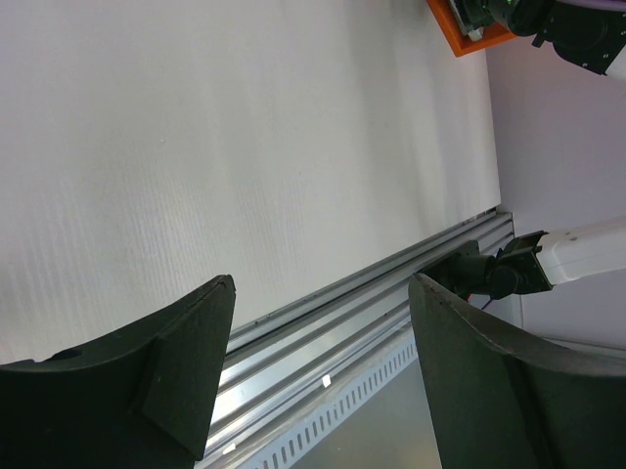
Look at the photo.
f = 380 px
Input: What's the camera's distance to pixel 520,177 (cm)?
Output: It's 80.4 centimeters away.
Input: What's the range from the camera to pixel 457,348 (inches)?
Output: Roughly 3.8 inches.
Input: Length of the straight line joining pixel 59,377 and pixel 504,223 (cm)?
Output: That's roughly 87.8 centimeters.
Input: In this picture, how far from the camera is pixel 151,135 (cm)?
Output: Pixel 151,135 sits about 28.6 centimeters away.
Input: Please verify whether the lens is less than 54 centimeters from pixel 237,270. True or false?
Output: true
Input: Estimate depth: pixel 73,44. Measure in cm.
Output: It's about 25.0 centimeters away.
